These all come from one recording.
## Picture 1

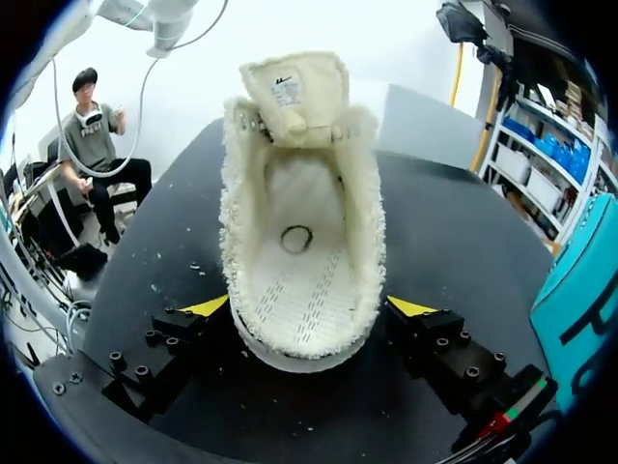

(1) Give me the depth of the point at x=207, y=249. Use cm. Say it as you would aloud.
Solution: fourteen centimetres
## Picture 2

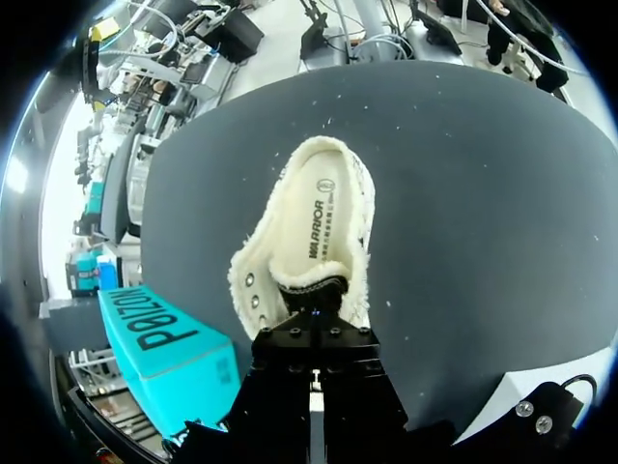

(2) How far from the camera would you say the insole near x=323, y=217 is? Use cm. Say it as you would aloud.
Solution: seventeen centimetres
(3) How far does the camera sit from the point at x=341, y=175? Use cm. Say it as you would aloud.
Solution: sixteen centimetres
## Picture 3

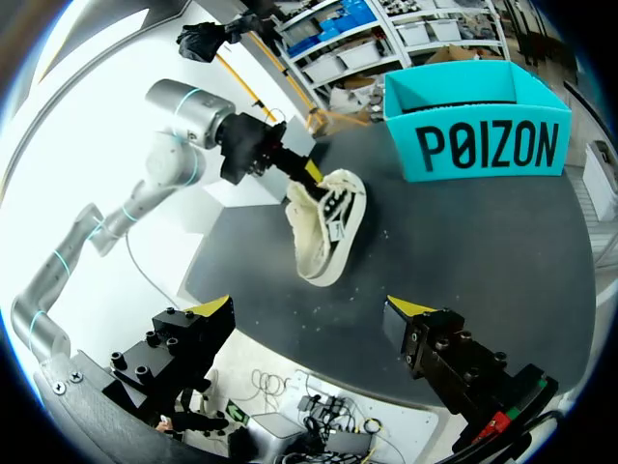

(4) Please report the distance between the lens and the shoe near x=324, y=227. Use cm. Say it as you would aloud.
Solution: thirty-four centimetres
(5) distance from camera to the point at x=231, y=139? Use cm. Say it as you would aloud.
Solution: twenty-eight centimetres
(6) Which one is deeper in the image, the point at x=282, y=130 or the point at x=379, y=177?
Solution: the point at x=379, y=177
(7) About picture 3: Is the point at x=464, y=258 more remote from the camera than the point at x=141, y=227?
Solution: no
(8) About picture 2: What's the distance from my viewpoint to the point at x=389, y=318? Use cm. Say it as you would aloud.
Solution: seventeen centimetres
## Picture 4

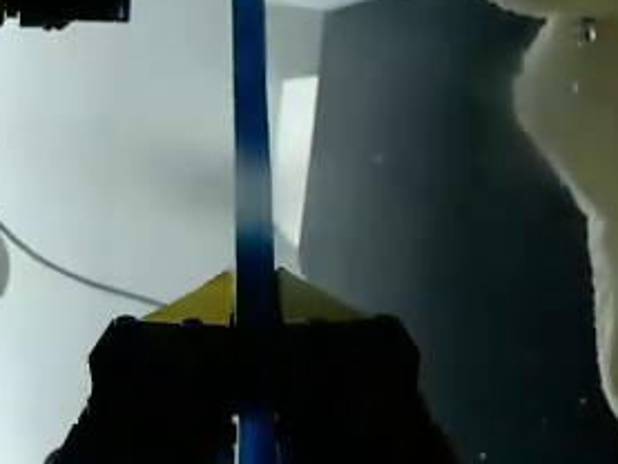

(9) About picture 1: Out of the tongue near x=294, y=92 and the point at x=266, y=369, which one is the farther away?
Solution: the tongue near x=294, y=92
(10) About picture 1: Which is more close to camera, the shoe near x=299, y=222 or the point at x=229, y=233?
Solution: the point at x=229, y=233
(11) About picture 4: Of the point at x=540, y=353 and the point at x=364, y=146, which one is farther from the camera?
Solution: the point at x=364, y=146
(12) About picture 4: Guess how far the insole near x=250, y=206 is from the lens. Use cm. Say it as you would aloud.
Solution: ten centimetres
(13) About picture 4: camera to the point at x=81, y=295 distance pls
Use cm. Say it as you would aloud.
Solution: one hundred fifty-five centimetres
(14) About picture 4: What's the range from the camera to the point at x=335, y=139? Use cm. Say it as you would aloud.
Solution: sixty centimetres
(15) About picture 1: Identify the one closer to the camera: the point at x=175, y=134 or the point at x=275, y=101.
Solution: the point at x=275, y=101
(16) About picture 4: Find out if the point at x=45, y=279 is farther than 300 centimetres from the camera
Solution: no
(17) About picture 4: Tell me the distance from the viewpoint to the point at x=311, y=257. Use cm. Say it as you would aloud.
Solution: sixty-nine centimetres
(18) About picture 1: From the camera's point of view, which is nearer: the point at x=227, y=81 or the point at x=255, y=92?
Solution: the point at x=255, y=92
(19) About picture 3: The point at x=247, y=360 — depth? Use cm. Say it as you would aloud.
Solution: one hundred twenty-three centimetres
